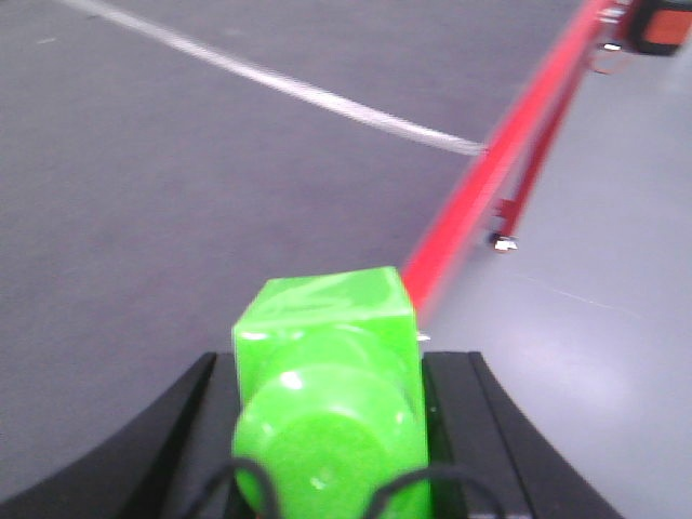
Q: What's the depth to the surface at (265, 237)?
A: about 53.8 cm
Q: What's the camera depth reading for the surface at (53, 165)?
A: about 62.9 cm
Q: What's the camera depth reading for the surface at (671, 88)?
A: about 217.9 cm
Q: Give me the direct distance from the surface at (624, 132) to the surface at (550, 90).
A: about 144.5 cm
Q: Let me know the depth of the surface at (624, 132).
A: about 198.3 cm
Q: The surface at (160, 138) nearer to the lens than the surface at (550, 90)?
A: yep
